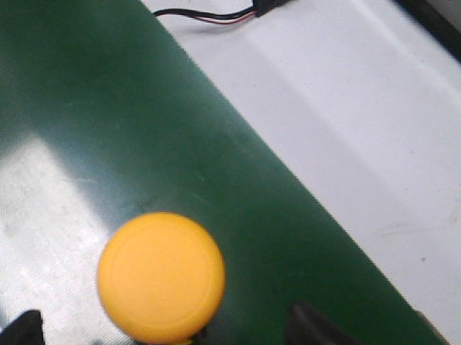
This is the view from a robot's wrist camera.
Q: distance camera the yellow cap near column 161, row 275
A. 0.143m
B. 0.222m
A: A. 0.143m
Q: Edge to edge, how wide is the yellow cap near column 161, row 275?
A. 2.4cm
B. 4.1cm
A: B. 4.1cm
